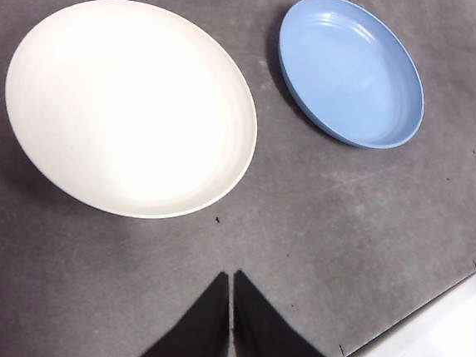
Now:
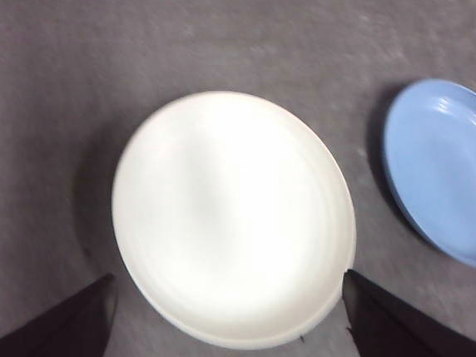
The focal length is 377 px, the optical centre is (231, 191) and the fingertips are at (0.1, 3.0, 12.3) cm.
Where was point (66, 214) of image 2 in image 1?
out of view
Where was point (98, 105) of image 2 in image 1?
out of view
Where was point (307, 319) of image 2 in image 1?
[218, 195]
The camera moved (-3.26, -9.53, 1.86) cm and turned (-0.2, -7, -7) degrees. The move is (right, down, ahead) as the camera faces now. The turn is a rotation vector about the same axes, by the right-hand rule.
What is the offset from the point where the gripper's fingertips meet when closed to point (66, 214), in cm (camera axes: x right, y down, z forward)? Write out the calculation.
In image 1: out of view, so can't triangulate
Estimated depth ~ 28.6 cm
Right of the camera = (x - centre x) * depth / focal length = (66 - 231) * 28.6 / 377 = -12.5 cm
Down from the camera = (y - centre y) * depth / focal length = (214 - 191) * 28.6 / 377 = 1.7 cm
Offset = (right, down, depth) - fingertips = (-12.5, 1.7, 28.6) - (0.1, 3.0, 12.3) = (-12.6, -1.3, 16.3) cm
Between the fingers? no
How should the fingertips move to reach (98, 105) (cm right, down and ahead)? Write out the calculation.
In image 1: out of view, so can't triangulate
Estimated depth ~ 31.9 cm
Right of the camera = (x - centre x) * depth / focal length = (98 - 231) * 31.9 / 377 = -11.3 cm
Down from the camera = (y - centre y) * depth / focal length = (105 - 191) * 31.9 / 377 = -7.3 cm
Offset = (right, down, depth) - fingertips = (-11.3, -7.3, 31.9) - (0.1, 3.0, 12.3) = (-11.4, -10.3, 19.6) cm
Between the fingers? no
